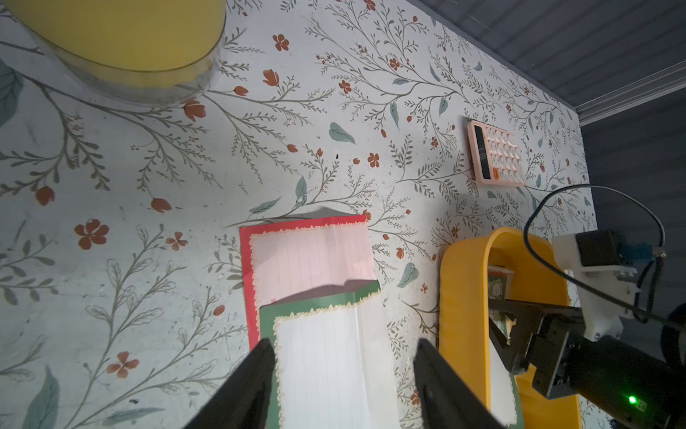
Measured from the fingertips, the stationery paper at (332, 379) is 134 mm away.
Measured from the fingertips, the pink calculator at (496, 154) is 372 mm away.
